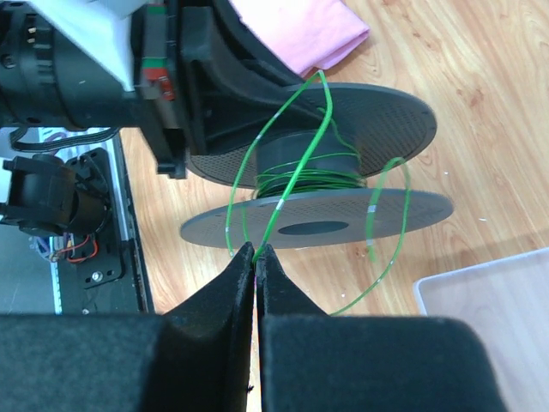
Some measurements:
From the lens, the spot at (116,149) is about 55.2 cm away.
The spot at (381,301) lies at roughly 41.2 cm from the camera.
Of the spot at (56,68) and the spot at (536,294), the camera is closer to the spot at (56,68).
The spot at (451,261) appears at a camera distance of 40.3 cm.
